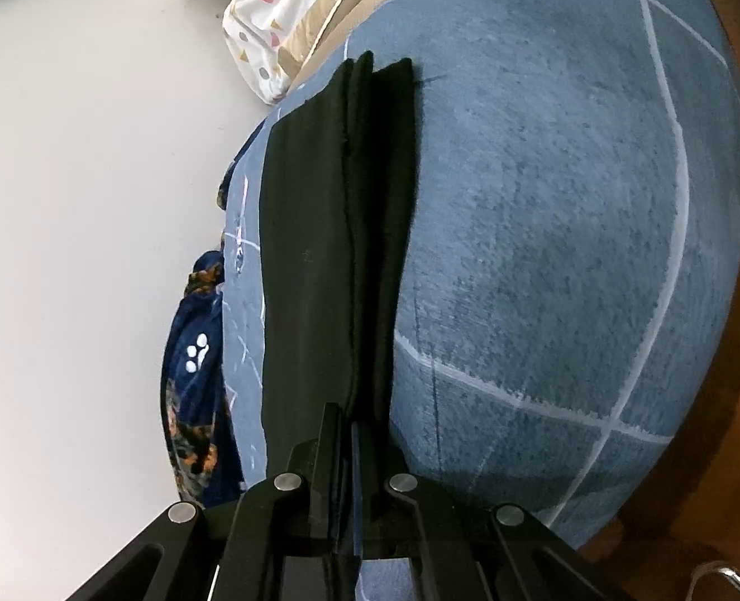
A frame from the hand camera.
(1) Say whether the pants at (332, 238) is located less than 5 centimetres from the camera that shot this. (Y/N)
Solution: N
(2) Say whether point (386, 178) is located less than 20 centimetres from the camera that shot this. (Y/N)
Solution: Y
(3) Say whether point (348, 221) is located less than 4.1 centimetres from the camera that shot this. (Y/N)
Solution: N
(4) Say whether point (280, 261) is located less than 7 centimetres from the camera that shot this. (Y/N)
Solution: N
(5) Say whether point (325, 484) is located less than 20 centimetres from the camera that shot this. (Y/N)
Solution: Y
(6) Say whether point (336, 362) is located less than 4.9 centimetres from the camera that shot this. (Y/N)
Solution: N
